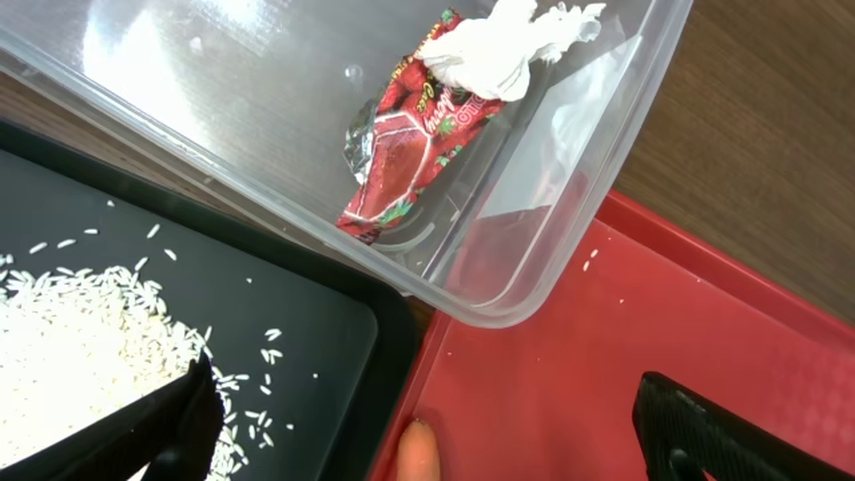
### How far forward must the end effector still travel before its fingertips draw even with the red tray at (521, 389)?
Estimated 10.5 cm.

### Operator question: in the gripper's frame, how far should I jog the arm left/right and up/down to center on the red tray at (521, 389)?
It's 5.1 cm right and 10.2 cm down in the gripper's frame.

